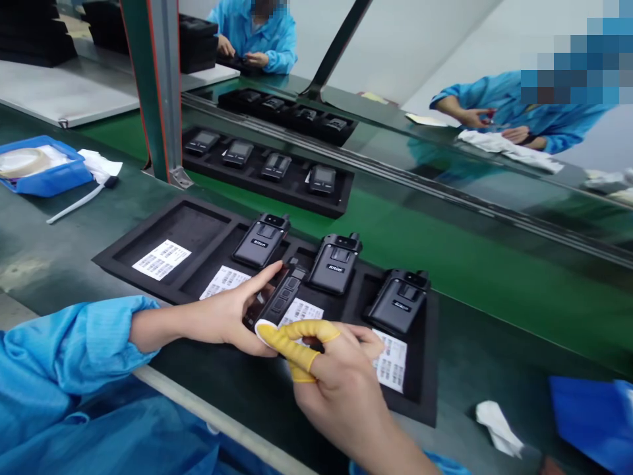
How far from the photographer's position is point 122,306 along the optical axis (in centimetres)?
16.4

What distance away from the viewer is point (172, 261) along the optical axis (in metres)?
0.276

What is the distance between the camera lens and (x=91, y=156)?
12.26 inches

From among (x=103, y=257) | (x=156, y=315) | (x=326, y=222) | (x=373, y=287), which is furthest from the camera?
(x=326, y=222)

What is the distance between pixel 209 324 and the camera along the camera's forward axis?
0.607 feet

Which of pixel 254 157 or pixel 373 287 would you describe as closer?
pixel 373 287

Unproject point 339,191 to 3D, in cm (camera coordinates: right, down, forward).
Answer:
(4.6, -14.3, 57.3)

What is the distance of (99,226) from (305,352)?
38.7cm

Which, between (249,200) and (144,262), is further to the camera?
(249,200)

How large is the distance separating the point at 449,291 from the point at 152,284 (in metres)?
1.013

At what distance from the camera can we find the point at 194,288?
0.265m

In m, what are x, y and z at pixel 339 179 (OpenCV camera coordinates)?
(0.049, -0.195, 0.612)

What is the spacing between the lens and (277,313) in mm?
221

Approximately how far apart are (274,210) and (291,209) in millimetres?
40

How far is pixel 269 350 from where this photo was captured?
0.199 m

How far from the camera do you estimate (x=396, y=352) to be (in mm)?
367

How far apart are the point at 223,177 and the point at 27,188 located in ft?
1.169

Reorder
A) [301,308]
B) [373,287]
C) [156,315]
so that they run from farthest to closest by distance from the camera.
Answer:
[373,287], [301,308], [156,315]

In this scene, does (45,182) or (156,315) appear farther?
(45,182)

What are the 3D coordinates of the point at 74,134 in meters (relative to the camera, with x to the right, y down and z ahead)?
(-0.550, -0.340, 0.339)

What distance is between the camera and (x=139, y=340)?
0.533 ft

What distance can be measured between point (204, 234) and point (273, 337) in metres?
0.235

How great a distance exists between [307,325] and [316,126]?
2.813ft
